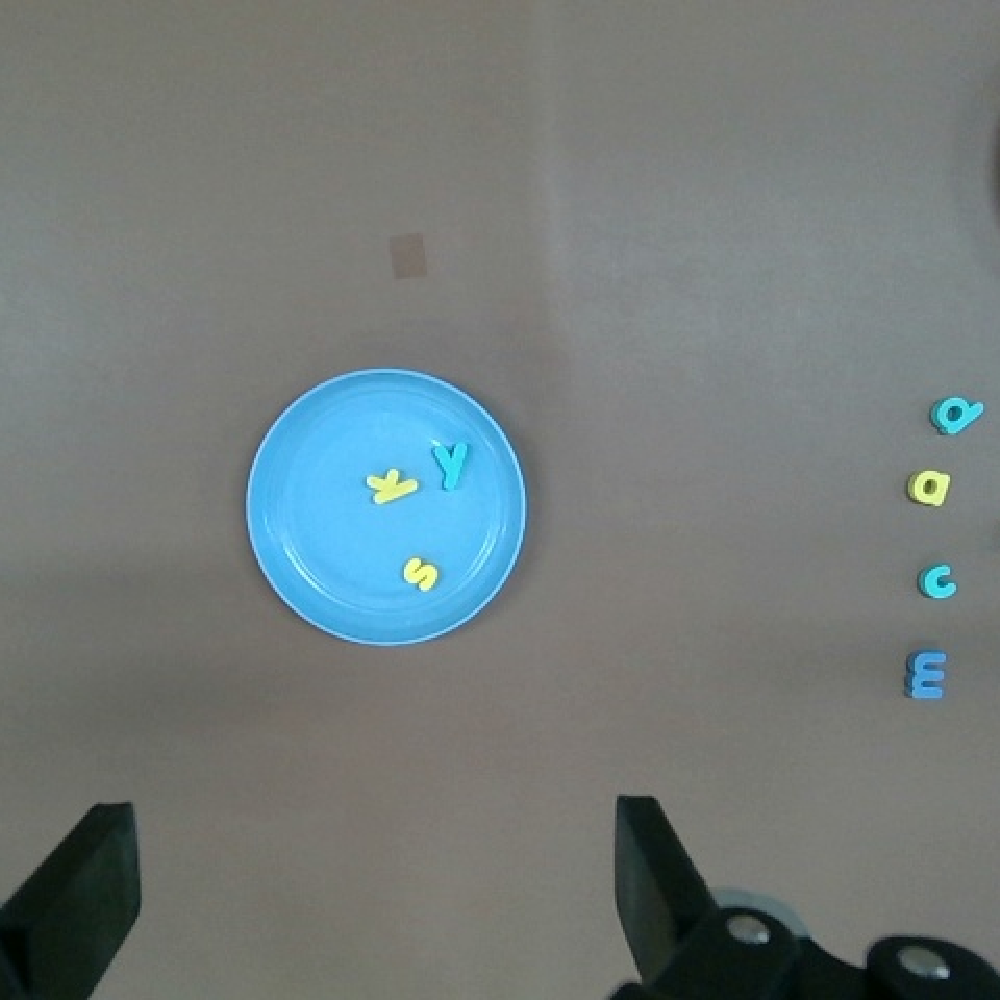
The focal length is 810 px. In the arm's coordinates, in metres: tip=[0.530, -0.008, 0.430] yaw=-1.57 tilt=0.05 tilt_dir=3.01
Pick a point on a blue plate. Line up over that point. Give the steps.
Blue plate: pixel (334, 551)
Going straight down, the gripper lands at: (421, 515)
Offset right in the image: about -0.065 m
Offset up in the image: about -0.025 m
Image right, in the arm's axes = (cos(yaw), sin(yaw)) = (cos(-1.57), sin(-1.57)) = (0.001, -1.000)
Image up, in the arm's axes = (-sin(yaw), cos(yaw)) = (1.000, 0.001)
Move = offset right * image right + offset up * image up = -0.065 * (0.001, -1.000) + (-0.025) * (1.000, 0.001) = (-0.025, 0.065) m
New position = tip + move = (0.530, -0.008) + (-0.025, 0.065) = (0.505, 0.057) m
Distance to move = sqrt((-0.025)^2 + 0.065^2) = 0.070 m
Lined up to begin with (within 0.02 m)? 0.070 >= 0.02, so no
